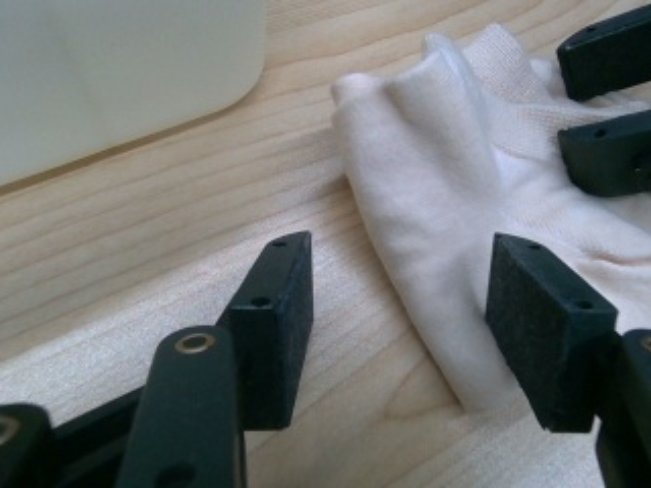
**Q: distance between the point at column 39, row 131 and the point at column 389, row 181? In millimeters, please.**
82 mm.

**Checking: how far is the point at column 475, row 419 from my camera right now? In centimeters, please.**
10 cm.

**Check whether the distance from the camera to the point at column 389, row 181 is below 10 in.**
Yep.

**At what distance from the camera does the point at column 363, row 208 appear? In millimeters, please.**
112 mm.

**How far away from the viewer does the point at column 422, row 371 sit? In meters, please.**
0.11 m.

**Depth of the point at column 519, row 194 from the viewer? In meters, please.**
0.10 m.

